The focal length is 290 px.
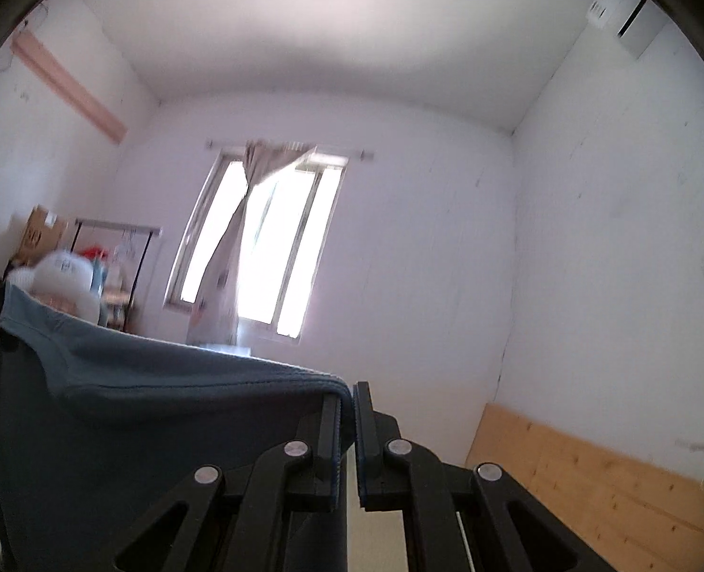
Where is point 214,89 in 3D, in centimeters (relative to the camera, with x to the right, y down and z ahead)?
(-119.4, -179.2, 196.4)

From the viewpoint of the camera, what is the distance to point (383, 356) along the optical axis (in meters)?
1.56

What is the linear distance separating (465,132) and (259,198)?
5.196 feet

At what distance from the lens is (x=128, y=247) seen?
5.304 ft

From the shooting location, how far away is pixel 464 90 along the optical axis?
1.65m

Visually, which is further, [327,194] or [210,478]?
[327,194]

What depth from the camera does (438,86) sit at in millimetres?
1687

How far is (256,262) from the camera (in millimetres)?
1767

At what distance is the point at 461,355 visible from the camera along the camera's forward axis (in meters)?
1.55

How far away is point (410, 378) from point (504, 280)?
842mm

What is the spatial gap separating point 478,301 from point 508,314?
0.730ft

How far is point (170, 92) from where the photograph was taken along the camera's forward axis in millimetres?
1931

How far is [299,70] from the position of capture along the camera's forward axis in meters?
1.75

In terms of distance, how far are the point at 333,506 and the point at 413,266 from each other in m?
1.65

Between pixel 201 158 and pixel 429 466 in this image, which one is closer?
pixel 429 466

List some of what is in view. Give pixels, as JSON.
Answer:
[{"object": "blue garment", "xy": [138, 412]}]

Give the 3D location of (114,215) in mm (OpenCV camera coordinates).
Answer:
(-1941, -649, 1777)

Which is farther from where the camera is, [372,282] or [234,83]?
[234,83]
